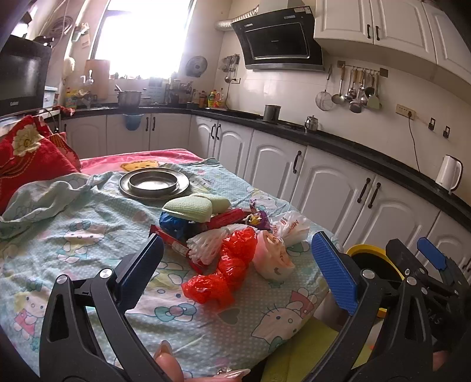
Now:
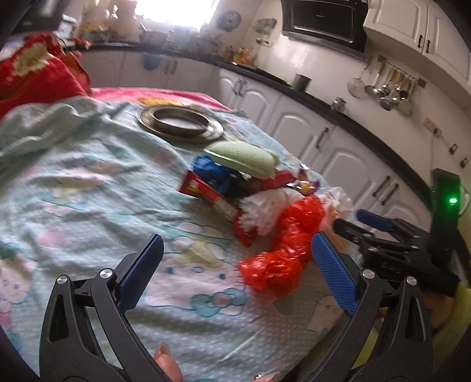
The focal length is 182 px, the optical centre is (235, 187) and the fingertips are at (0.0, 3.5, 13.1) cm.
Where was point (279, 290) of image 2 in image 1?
[221, 304]
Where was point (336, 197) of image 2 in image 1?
[288, 221]
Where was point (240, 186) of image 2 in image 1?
[195, 229]
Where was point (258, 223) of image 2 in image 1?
[199, 255]
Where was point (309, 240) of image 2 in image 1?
[239, 263]
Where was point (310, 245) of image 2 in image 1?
[240, 266]
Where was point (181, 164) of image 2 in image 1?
[152, 220]
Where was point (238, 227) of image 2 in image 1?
[190, 261]
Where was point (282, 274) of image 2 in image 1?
[206, 289]
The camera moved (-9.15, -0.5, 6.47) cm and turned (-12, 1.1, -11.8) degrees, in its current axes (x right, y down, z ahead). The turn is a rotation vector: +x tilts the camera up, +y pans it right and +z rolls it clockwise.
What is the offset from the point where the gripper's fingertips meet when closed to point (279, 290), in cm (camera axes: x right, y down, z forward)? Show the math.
In image 1: (221, 304)
Lens distortion: too large to triangulate
Depth ≈ 15.3 cm
Right of the camera ≈ 4.4 cm
Down from the camera ≈ 10.2 cm
Offset = (right, down, depth) − fingertips = (4.4, 10.2, 15.3) − (0.0, 3.5, 13.1) = (4.4, 6.7, 2.2) cm
Would the fingertips close on that exact spot? no
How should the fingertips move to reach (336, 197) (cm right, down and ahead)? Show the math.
In image 1: (288, 221)
Lens distortion: too large to triangulate
Depth ≈ 29.0 cm
Right of the camera ≈ 18.3 cm
Down from the camera ≈ 2.0 cm
Offset = (right, down, depth) − fingertips = (18.3, 2.0, 29.0) − (0.0, 3.5, 13.1) = (18.3, -1.5, 15.9) cm
Would the fingertips close on that exact spot? no
